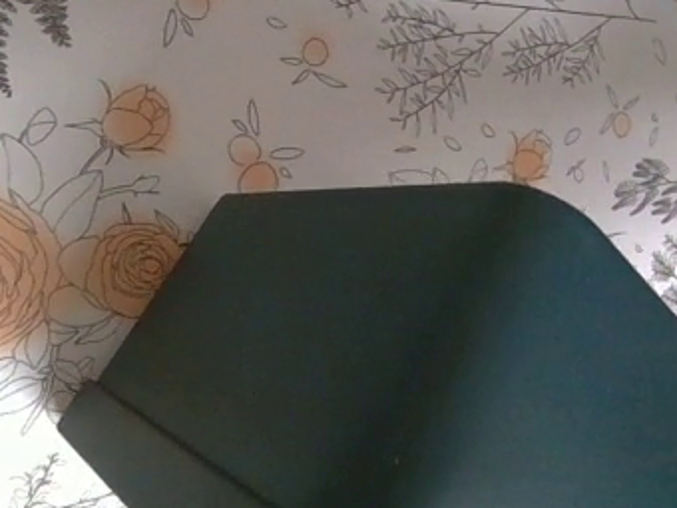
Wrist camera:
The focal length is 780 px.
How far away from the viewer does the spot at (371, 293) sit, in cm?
around 12.7 centimeters
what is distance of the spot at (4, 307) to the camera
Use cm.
around 19.1 centimeters
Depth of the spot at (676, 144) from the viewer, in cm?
around 31.7 centimeters
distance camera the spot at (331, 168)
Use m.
around 0.237 meters
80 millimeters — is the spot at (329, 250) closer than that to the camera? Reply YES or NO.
NO
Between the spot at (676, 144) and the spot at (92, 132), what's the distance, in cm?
around 23.0 centimeters
